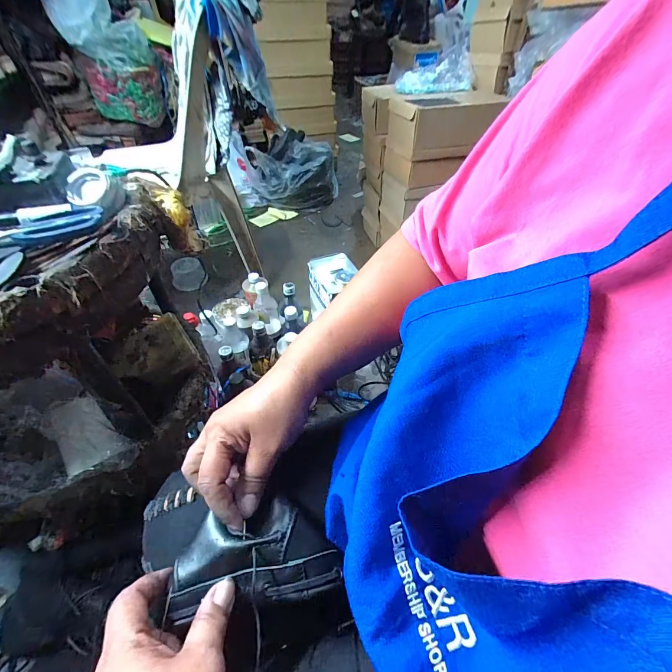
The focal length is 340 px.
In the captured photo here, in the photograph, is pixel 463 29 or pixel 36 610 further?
pixel 463 29

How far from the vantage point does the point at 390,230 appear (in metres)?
1.229

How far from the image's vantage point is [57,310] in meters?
0.310

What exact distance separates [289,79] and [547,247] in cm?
174.8

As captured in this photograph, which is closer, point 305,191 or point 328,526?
point 328,526

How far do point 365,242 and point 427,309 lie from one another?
1238 millimetres

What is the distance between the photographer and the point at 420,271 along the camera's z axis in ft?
0.990

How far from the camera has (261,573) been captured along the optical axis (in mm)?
246

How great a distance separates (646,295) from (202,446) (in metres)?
0.291

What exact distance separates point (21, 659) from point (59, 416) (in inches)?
16.00

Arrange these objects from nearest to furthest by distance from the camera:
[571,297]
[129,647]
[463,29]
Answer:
[571,297]
[129,647]
[463,29]

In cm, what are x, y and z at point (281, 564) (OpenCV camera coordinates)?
(-3.9, 16.3, 24.4)

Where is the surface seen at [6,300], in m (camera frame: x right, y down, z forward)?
(-0.271, -0.029, 0.282)

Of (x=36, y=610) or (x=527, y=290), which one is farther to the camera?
(x=36, y=610)

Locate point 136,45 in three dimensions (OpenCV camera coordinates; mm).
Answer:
(-717, -1044, 1229)

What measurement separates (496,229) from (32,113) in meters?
1.590

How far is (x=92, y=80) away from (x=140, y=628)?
175.0cm

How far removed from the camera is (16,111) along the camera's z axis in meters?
1.067

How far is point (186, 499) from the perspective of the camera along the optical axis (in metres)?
0.294

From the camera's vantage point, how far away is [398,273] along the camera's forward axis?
30.3 cm

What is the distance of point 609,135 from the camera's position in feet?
0.505

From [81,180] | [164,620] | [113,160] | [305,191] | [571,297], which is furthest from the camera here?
[305,191]

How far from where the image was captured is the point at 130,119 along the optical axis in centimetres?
140.3
